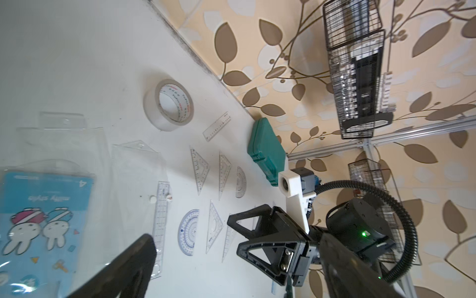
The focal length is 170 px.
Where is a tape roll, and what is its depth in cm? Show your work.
Pixel: (167, 100)
Edges: (150, 121), (187, 91)
Apparent size = √((187 − 150)² + (121 − 91)²) = 48 px
Physical size ≈ 10.3 cm
Depth = focal length × physical size ÷ apparent size = 170 × 10.3 ÷ 48 = 36.5 cm
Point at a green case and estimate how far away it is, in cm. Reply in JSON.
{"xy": [266, 152], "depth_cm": 65.9}
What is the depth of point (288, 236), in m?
0.235
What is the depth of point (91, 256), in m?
0.237
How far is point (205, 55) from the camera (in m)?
0.548
